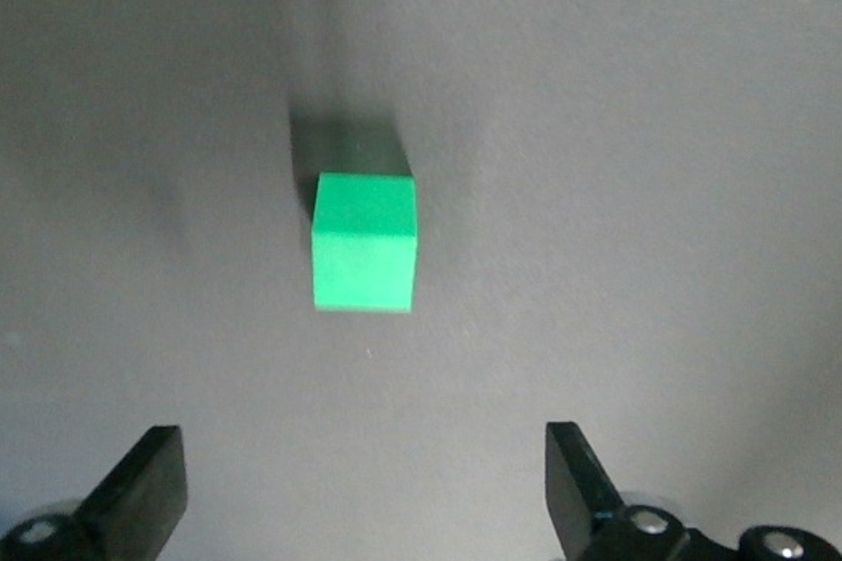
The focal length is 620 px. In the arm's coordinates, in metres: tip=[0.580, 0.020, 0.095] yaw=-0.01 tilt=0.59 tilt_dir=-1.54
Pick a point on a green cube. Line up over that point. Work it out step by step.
Green cube: pixel (363, 219)
Where the gripper would land: (369, 291)
Error right in the picture ≈ -0.001 m
Error up in the picture ≈ 0.025 m
Picture right, in the arm's axes = (cos(yaw), sin(yaw)) = (cos(-0.01), sin(-0.01)) = (1.000, -0.010)
Picture up, in the arm's axes = (-sin(yaw), cos(yaw)) = (0.010, 1.000)
Move = error right × picture right + error up × picture up = -0.001 × (1.000, -0.010) + 0.025 × (0.010, 1.000) = (-0.001, 0.025) m
Target = tip + move = (0.580, 0.020) + (-0.001, 0.025) = (0.579, 0.045) m
Distance to move = √((-0.001)² + 0.025²) = 0.025 m
Already lined up (within 0.02 m)? 0.025 ≥ 0.02, so no
